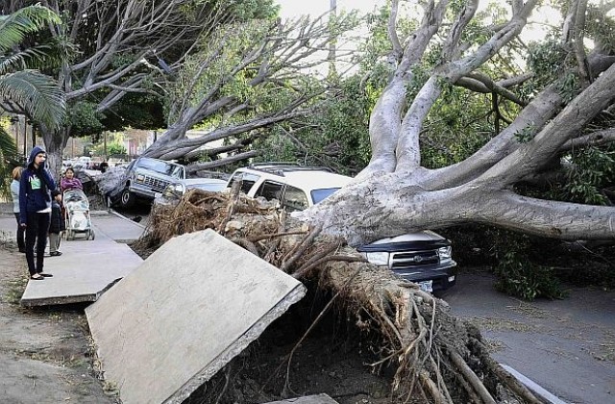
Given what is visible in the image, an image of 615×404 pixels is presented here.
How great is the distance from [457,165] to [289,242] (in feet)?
13.6

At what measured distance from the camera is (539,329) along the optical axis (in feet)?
28.3

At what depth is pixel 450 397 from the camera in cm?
446

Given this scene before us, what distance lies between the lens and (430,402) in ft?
14.8

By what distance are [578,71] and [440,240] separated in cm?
313

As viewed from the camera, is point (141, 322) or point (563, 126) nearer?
point (141, 322)

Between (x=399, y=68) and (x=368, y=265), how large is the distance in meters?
7.30

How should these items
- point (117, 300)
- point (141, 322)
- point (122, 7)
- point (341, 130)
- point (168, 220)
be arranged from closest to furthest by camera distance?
point (141, 322) < point (117, 300) < point (168, 220) < point (341, 130) < point (122, 7)

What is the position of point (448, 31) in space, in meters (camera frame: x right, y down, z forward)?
(2.83, -3.43, 12.59)

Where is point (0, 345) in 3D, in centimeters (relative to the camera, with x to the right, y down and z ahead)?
(-301, 141, 616)

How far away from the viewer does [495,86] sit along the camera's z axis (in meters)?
11.4

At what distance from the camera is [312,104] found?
20.8 meters

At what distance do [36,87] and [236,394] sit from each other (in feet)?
29.8

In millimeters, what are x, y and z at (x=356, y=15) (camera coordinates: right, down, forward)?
(1650, -6324, 21328)

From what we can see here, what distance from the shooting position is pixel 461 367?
4.80 metres

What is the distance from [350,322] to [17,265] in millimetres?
6716

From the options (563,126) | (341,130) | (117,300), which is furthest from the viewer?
(341,130)

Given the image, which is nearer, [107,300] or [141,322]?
[141,322]

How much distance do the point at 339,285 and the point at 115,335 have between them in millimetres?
2206

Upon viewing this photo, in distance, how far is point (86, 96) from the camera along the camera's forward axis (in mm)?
24328

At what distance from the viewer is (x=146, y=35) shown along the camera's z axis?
25.4 metres

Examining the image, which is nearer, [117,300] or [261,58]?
[117,300]

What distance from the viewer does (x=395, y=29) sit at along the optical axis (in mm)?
13844
